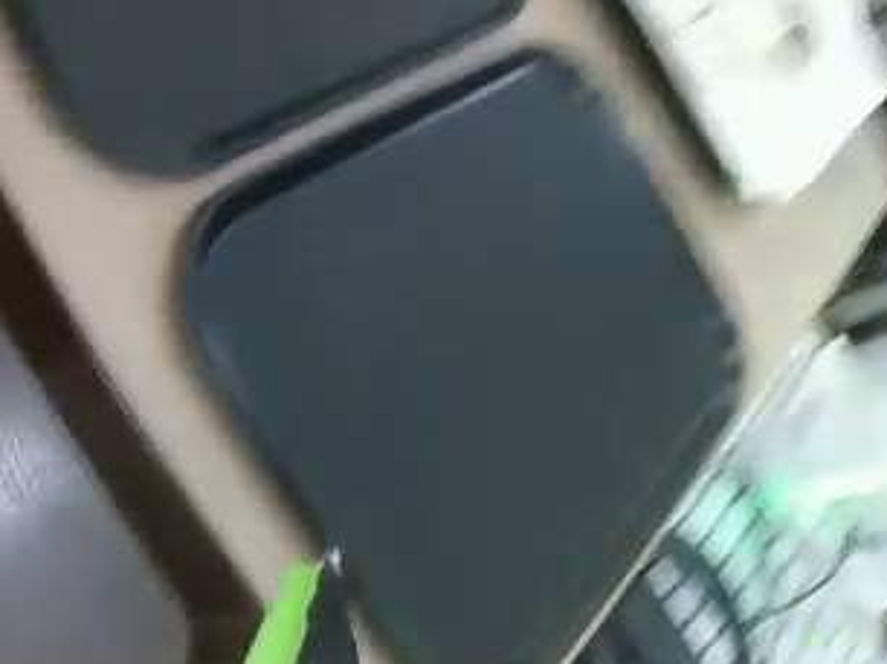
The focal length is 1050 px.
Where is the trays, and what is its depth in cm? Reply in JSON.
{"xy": [456, 360], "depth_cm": 51.2}
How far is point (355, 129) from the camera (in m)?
0.52
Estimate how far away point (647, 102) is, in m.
0.71
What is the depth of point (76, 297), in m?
0.38
